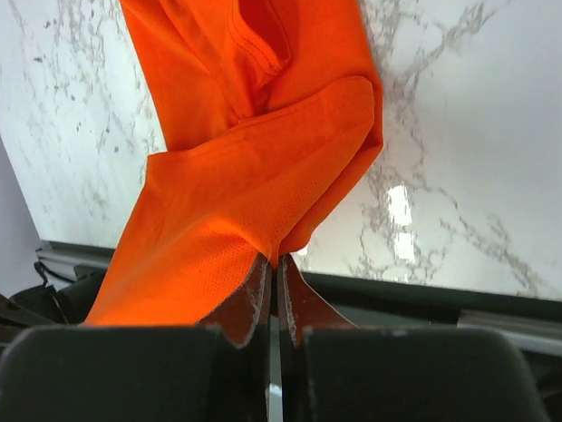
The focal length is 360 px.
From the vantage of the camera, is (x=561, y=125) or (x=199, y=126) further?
(x=199, y=126)

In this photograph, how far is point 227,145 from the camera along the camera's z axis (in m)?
0.294

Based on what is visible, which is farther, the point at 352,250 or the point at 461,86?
the point at 352,250

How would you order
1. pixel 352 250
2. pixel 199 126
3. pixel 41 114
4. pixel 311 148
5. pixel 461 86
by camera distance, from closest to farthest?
pixel 461 86 → pixel 311 148 → pixel 352 250 → pixel 199 126 → pixel 41 114

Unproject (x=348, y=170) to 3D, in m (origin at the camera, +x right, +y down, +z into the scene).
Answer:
(0.041, -0.025, 0.216)

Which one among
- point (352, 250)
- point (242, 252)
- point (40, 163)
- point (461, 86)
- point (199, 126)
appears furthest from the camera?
point (40, 163)

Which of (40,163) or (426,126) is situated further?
(40,163)

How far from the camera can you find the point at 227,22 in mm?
254

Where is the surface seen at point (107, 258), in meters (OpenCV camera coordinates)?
(-0.274, 0.074, 0.556)

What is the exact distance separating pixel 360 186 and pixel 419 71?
84 millimetres

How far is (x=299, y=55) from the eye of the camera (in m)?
0.242

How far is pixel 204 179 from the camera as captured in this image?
307mm

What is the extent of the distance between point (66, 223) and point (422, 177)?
612 millimetres

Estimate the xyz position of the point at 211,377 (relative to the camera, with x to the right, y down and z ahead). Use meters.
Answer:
(-0.007, 0.016, 0.034)

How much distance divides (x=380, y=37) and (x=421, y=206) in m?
0.109

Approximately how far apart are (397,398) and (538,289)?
0.229 m

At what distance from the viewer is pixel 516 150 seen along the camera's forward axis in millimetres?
191

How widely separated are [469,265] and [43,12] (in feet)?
1.810

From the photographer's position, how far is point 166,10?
0.926 feet

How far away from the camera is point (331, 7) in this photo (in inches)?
8.71

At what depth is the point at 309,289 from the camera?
0.100 meters

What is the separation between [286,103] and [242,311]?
0.669 feet

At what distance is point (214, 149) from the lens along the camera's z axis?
302 mm
